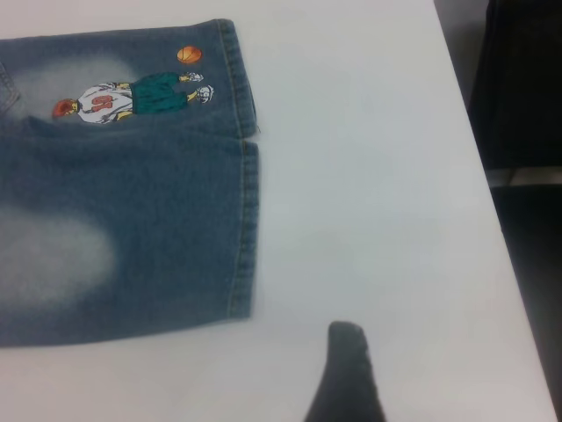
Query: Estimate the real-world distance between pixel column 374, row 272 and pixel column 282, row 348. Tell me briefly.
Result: roughly 103 mm
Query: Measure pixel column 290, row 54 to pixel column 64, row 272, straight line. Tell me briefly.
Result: Somewhere around 338 mm.
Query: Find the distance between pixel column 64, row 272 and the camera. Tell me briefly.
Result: About 464 mm from the camera.
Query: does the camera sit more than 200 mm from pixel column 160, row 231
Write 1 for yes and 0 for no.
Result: 1
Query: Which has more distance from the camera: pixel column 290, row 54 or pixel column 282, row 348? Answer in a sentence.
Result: It's pixel column 290, row 54.
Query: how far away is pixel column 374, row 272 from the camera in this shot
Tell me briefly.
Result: 454 mm.
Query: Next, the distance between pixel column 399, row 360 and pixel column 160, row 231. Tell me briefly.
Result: Roughly 232 mm.
